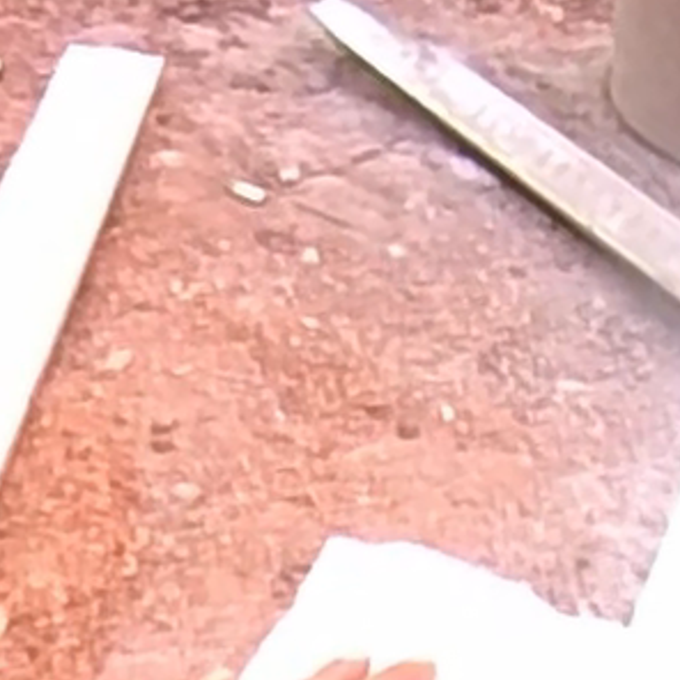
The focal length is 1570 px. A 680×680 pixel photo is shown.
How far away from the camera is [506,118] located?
937mm

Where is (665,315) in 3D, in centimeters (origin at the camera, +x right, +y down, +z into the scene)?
(18.1, -1.3, 86.3)

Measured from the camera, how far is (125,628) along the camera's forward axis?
679 millimetres

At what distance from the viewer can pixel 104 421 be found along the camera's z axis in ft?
2.562

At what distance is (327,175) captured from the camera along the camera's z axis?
37.79 inches

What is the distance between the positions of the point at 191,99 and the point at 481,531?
0.414 metres

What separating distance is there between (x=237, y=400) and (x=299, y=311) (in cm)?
7.6

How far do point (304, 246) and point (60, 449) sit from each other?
0.207 meters

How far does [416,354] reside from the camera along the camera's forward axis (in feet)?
2.740

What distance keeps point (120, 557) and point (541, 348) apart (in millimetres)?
259

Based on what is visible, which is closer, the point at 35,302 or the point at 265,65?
the point at 35,302

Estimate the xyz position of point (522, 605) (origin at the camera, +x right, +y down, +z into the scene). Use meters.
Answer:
(0.068, 0.099, 0.583)

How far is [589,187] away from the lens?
89.6 cm

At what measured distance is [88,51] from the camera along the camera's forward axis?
106.1 cm

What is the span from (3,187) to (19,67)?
17.6 centimetres

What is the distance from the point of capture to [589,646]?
0.567 m

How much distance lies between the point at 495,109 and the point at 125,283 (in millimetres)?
247

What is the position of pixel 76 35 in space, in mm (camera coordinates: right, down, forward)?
(-180, -211, 1117)

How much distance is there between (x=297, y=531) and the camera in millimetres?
731
